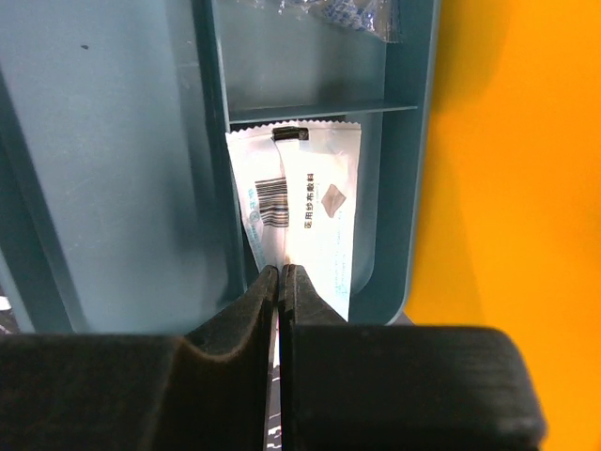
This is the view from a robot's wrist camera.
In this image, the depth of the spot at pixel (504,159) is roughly 12.0 cm.
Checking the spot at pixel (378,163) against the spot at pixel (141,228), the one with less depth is the spot at pixel (141,228).
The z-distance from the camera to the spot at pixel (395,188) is 16.7 cm.
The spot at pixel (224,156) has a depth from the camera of 14.9 cm.
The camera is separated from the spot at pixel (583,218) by 9.7 cm.
